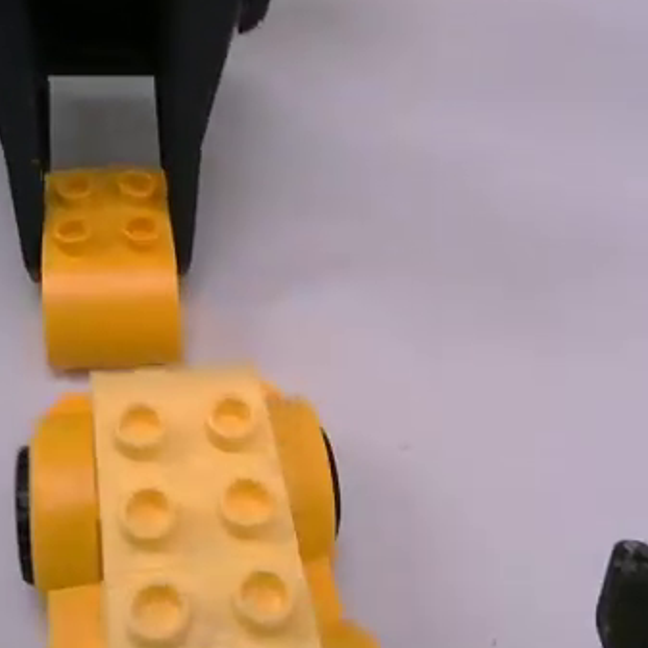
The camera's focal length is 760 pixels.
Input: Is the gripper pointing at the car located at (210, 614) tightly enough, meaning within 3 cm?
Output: Yes
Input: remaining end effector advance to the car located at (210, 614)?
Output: Around 1 cm forward.
